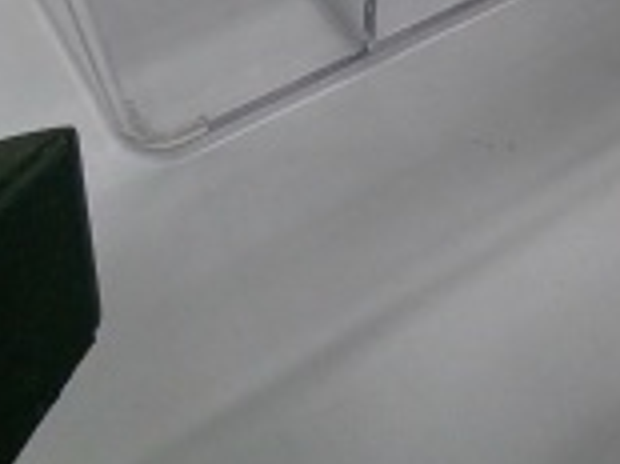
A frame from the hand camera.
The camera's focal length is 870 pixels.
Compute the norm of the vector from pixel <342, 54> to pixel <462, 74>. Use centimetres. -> 2.1 centimetres
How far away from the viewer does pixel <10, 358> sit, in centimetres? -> 7.9 centimetres
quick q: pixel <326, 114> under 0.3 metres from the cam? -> yes
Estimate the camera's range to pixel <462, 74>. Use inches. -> 5.9 inches
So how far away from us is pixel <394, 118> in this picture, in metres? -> 0.147 metres
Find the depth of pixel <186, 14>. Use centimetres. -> 15.8 centimetres
